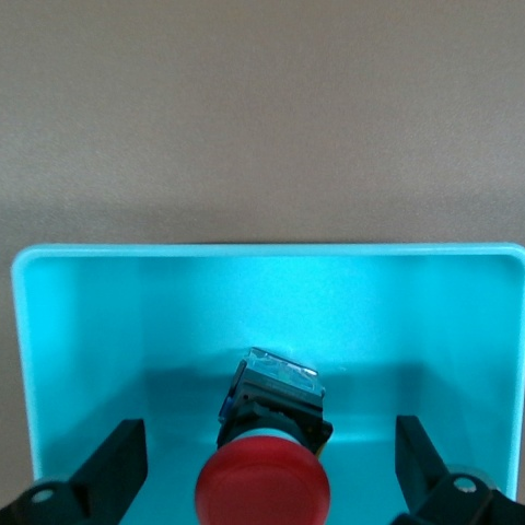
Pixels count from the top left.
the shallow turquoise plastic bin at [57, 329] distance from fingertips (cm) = 8
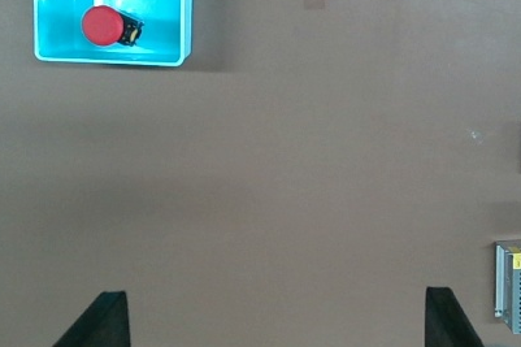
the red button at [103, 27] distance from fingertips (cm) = 39
